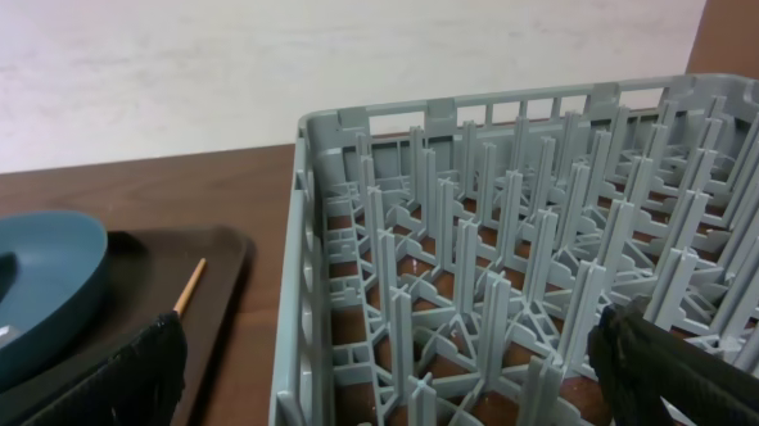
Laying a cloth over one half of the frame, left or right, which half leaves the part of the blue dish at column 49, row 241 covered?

Left

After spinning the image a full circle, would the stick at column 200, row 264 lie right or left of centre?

Left

